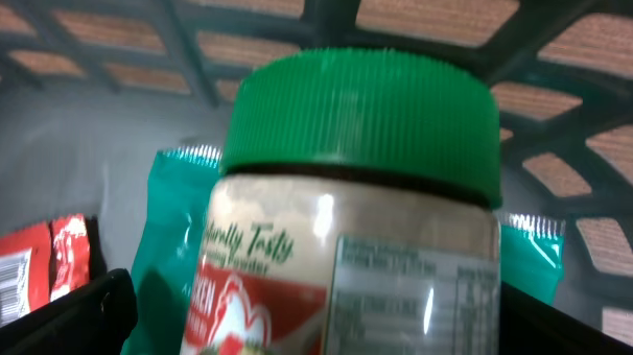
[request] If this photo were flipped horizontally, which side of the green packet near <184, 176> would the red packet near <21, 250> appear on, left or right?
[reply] right
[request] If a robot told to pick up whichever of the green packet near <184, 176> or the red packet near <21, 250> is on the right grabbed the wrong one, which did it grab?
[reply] the red packet
